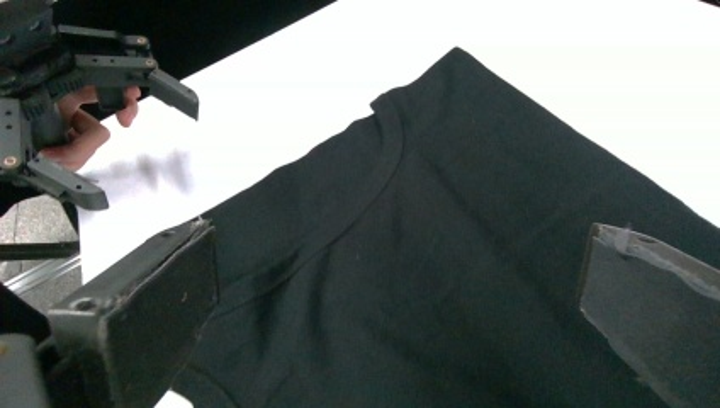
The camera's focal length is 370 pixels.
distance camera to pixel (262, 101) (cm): 38
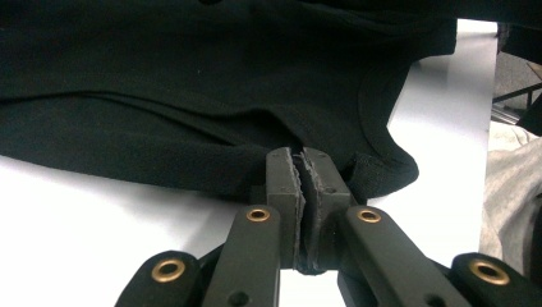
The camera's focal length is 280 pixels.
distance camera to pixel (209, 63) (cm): 21
